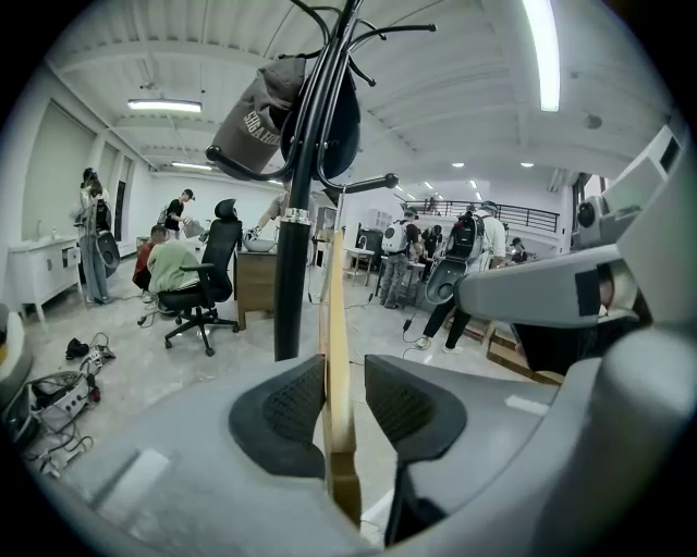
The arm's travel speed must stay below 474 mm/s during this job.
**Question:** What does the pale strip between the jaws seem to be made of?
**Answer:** Probably wood

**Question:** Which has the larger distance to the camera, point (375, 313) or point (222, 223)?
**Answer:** point (375, 313)

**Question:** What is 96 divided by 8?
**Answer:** It is 12

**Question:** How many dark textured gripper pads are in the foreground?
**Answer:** There are two dark textured gripper pads.

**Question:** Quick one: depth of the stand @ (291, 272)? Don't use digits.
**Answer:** twenty-five centimetres

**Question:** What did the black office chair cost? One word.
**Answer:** Unknown

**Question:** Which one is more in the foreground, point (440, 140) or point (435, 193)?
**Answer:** point (440, 140)

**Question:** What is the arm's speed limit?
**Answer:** The arm's speed limit is 474 mm/s.

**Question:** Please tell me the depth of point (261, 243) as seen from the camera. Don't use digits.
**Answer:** one hundred thirty-four centimetres

